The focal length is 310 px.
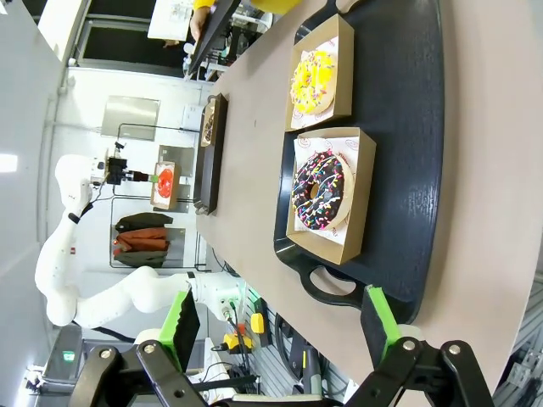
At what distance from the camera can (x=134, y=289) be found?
93.8cm

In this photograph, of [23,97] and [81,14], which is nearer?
[23,97]

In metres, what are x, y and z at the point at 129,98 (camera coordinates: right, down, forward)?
(-2.025, -1.595, 3.835)

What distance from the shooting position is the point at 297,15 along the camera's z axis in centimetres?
51.7

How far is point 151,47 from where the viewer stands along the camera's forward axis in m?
3.851

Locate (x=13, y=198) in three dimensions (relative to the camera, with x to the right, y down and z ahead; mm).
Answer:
(-2779, -133, 2467)

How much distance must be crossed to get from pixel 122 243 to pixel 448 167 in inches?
170.92

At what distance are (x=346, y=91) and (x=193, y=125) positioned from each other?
4.246m

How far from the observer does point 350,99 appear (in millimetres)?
350

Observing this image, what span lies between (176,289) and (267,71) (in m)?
0.769

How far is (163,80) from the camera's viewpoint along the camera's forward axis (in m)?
3.998

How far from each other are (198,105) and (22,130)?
2.513 metres

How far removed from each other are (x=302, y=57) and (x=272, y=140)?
0.190m

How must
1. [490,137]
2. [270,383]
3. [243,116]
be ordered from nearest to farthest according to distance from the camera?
[490,137] < [243,116] < [270,383]

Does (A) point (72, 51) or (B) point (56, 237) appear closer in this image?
(B) point (56, 237)

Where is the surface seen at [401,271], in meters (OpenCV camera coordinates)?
(0.127, 0.059, 0.280)

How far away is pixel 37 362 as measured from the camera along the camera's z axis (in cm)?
281.8

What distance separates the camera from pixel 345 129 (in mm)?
320

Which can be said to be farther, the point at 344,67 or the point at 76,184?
the point at 76,184

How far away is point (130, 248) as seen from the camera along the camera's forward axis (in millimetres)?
3982

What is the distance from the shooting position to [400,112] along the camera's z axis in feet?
0.944

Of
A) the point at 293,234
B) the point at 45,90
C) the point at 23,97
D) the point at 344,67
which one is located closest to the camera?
the point at 344,67

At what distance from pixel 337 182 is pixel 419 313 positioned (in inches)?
6.33
